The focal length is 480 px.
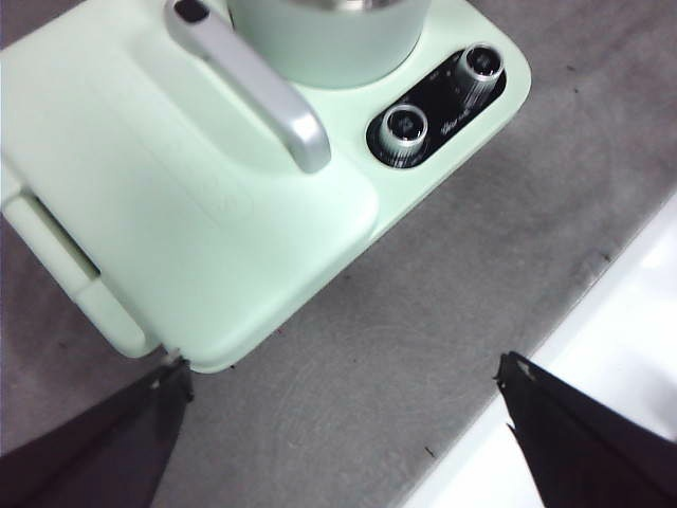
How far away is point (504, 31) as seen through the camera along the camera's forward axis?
468 millimetres

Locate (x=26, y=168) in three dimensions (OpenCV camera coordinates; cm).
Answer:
(-19.8, -5.3, 29.8)

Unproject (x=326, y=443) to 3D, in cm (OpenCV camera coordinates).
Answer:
(-1.5, 13.7, 34.8)

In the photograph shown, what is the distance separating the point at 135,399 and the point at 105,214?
0.23 metres

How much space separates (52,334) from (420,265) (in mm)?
284

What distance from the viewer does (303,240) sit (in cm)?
29.7

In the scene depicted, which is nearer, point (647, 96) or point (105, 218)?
point (105, 218)

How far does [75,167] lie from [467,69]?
0.28 meters

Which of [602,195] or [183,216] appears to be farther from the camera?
[602,195]

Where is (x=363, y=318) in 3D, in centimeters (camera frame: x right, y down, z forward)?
(1.3, 5.0, 37.7)

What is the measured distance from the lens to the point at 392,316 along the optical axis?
37.9cm

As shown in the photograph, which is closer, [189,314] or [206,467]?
[189,314]

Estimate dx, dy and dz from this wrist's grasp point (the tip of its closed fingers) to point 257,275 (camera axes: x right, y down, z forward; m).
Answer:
(-0.054, -0.017, 0.165)

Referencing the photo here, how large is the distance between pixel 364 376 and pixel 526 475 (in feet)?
0.45

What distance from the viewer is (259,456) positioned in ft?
1.12

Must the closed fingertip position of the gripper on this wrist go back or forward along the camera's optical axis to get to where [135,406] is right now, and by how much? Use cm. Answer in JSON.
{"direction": "back", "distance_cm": 2.8}

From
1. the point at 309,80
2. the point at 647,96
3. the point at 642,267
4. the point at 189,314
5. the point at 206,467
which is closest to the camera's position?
the point at 189,314

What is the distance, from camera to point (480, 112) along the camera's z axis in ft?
1.22

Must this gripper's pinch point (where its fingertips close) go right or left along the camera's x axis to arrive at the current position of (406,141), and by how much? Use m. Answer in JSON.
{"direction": "right", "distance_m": 0.041}

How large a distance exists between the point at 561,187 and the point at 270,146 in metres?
0.26

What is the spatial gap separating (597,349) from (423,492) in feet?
0.58

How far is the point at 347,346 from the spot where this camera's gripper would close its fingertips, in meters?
0.25

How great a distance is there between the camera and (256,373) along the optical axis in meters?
0.36

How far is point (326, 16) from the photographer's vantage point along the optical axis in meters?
0.29

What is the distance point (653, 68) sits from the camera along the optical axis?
470mm

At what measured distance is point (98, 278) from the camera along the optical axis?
0.29 meters

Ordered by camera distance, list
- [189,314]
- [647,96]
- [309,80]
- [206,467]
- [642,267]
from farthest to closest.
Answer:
[647,96], [642,267], [309,80], [206,467], [189,314]
